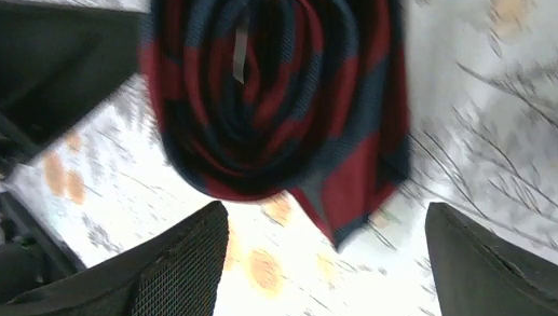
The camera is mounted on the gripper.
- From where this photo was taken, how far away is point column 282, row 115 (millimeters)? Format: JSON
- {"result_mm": 188}
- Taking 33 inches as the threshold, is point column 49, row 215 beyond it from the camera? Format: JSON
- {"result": false}
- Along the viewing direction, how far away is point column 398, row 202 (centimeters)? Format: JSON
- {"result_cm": 18.2}
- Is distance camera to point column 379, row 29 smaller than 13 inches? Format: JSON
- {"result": true}
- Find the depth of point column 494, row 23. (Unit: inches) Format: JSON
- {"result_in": 5.7}
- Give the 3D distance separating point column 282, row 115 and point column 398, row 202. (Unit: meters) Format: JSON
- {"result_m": 0.058}
